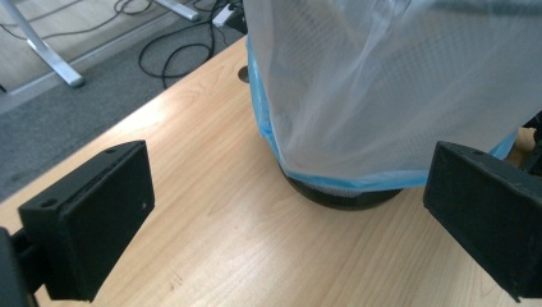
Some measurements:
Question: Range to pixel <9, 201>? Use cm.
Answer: 34.6

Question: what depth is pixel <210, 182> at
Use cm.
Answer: 36.4

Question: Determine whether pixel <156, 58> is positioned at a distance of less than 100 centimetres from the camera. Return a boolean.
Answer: false

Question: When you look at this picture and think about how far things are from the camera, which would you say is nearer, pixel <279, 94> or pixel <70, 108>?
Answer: pixel <279, 94>

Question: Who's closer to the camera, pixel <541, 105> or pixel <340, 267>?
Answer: pixel <541, 105>

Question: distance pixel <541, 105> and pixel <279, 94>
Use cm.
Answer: 16.1

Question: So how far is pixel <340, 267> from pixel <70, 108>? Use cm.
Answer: 143.7

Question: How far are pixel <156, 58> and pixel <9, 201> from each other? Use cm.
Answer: 130.3

